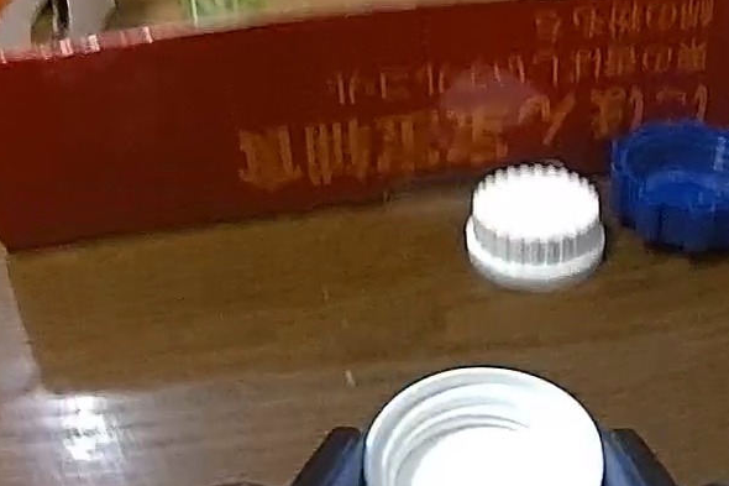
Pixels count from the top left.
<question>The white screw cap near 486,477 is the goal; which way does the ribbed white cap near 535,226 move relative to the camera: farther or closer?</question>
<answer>Closer</answer>
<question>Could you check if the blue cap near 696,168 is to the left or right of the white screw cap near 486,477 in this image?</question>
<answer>Right</answer>
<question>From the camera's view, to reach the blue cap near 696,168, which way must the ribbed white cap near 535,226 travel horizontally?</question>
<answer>Right</answer>
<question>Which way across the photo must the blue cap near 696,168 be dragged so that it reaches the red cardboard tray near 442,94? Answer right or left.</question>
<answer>Left</answer>
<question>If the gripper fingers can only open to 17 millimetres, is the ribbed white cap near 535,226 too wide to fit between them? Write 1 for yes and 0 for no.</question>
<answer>1</answer>
